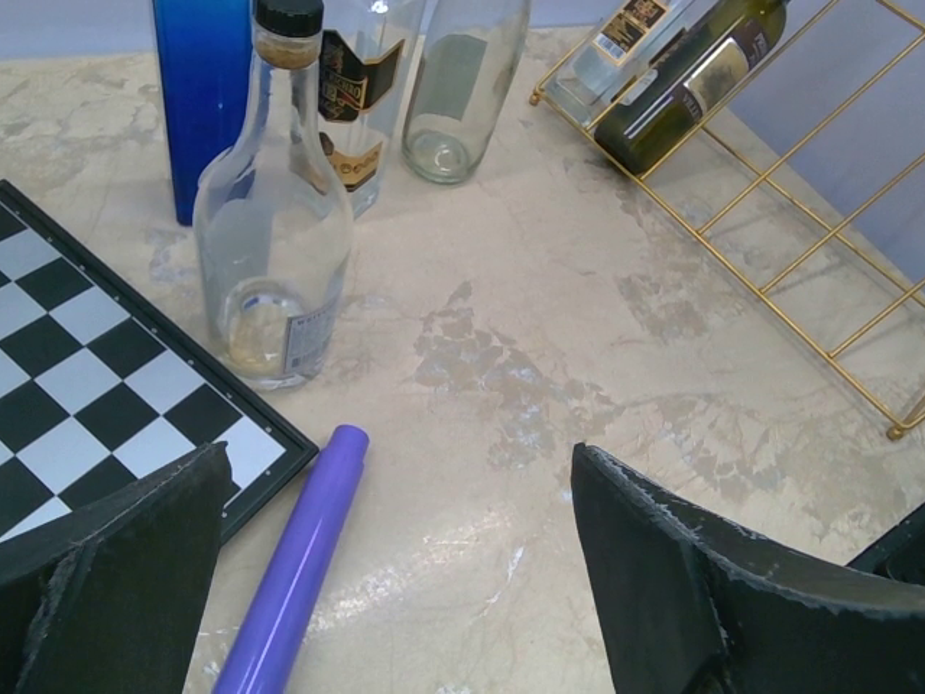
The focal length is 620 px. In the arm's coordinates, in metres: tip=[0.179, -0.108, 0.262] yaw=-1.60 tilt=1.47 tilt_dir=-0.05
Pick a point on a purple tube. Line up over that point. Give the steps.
Purple tube: at (259, 658)
Where the gripper would land: (312, 654)
Gap right in the image ~ -0.028 m
Gap up in the image ~ -0.009 m
Image right, in the arm's axes = (cos(yaw), sin(yaw)) = (cos(-1.60), sin(-1.60)) = (-0.029, -1.000)
Image up, in the arm's axes = (-sin(yaw), cos(yaw)) = (1.000, -0.029)
Move = gap right * image right + gap up * image up = -0.028 * (-0.029, -1.000) + (-0.009) * (1.000, -0.029) = (-0.008, 0.028) m
Target = tip + move = (0.179, -0.108) + (-0.008, 0.028) = (0.171, -0.080) m
Length of the move = sqrt((-0.008)**2 + 0.028**2) = 0.029 m
Already lined up (within 0.02 m)? 0.029 >= 0.02, so no
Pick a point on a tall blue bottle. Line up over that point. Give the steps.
Tall blue bottle: at (204, 46)
Where the gripper would land: (312, 654)
Gap right in the image ~ -0.115 m
Gap up in the image ~ 0.313 m
Image right, in the arm's axes = (cos(yaw), sin(yaw)) = (cos(-1.60), sin(-1.60)) = (-0.029, -1.000)
Image up, in the arm's axes = (-sin(yaw), cos(yaw)) = (1.000, -0.029)
Move = gap right * image right + gap up * image up = -0.115 * (-0.029, -1.000) + 0.313 * (1.000, -0.029) = (0.316, 0.106) m
Target = tip + move = (0.179, -0.108) + (0.316, 0.106) = (0.495, -0.002) m
Length of the move = sqrt(0.316**2 + 0.106**2) = 0.333 m
Already lined up (within 0.02 m)? 0.333 >= 0.02, so no
